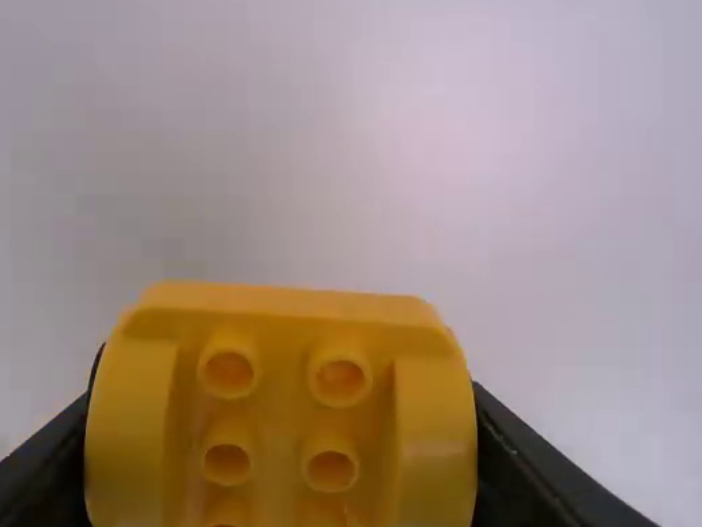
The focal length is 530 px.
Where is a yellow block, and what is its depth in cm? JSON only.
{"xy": [260, 414], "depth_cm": 7.9}
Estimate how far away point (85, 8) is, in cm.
20.1
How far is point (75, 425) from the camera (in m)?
0.075
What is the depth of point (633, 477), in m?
0.231
